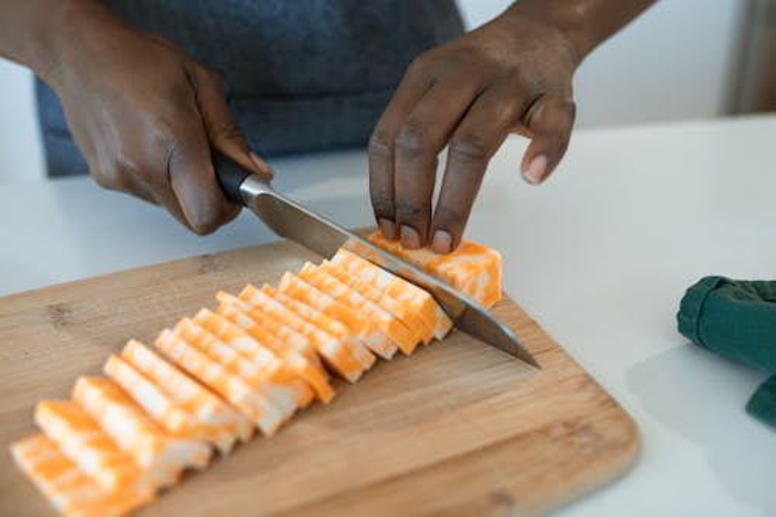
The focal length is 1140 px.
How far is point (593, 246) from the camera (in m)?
0.664
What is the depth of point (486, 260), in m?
0.577
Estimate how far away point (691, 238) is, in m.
0.668
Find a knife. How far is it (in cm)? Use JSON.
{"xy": [339, 236], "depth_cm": 60.2}
